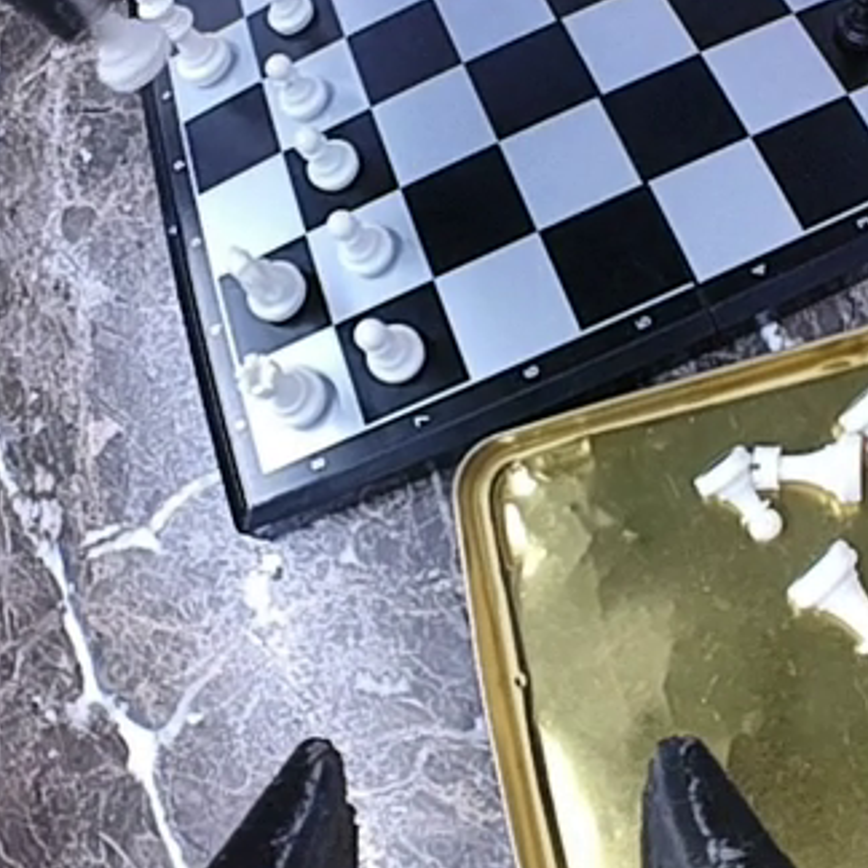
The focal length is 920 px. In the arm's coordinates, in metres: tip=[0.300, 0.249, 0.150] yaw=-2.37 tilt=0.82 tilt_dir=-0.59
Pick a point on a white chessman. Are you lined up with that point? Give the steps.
White chessman: pixel (831, 588)
Going straight down, the gripper lands at: (621, 700)
Gap right in the image ~ 0.054 m
Gap up in the image ~ 0.025 m
Image right, in the arm's axes = (cos(yaw), sin(yaw)) = (cos(-2.37), sin(-2.37)) = (-0.717, -0.697)
Image up, in the arm's axes = (-sin(yaw), cos(yaw)) = (0.697, -0.717)
Move = gap right * image right + gap up * image up = 0.054 * (-0.717, -0.697) + 0.025 * (0.697, -0.717) = (-0.021, -0.056) m
Target = tip + move = (0.300, 0.249) + (-0.021, -0.056) = (0.279, 0.193) m
Distance to move = sqrt((-0.021)**2 + (-0.056)**2) = 0.060 m
Lined up (within 0.02 m)? 0.060 >= 0.02, so no
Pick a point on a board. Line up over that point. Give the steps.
Board: pixel (617, 132)
Going straight down, the gripper lands at: (621, 700)
Gap right in the image ~ 0.007 m
Gap up in the image ~ 0.152 m
Image right, in the arm's axes = (cos(yaw), sin(yaw)) = (cos(-2.37), sin(-2.37)) = (-0.717, -0.697)
Image up, in the arm's axes = (-sin(yaw), cos(yaw)) = (0.697, -0.717)
Move = gap right * image right + gap up * image up = 0.007 * (-0.717, -0.697) + 0.152 * (0.697, -0.717) = (0.101, -0.114) m
Target = tip + move = (0.300, 0.249) + (0.101, -0.114) = (0.401, 0.135) m
Distance to move = sqrt(0.101**2 + (-0.114)**2) = 0.152 m
Lined up to begin with (within 0.02 m)? 0.152 >= 0.02, so no
